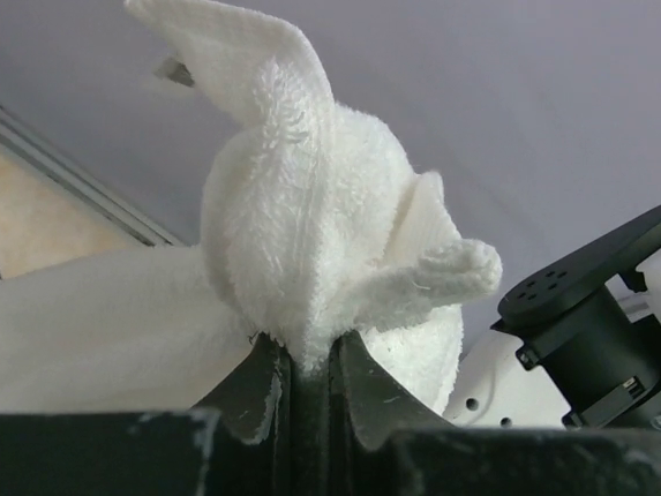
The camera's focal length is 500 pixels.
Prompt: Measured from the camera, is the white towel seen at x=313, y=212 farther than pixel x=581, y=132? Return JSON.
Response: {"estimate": false}

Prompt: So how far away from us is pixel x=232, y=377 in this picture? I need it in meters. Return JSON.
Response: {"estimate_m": 0.093}

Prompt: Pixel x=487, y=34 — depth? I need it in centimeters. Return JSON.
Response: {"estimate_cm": 38.0}

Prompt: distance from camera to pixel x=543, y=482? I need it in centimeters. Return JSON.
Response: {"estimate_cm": 3.4}

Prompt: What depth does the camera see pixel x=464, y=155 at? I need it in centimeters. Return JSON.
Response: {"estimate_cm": 45.2}

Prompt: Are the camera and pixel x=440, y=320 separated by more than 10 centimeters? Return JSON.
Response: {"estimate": true}

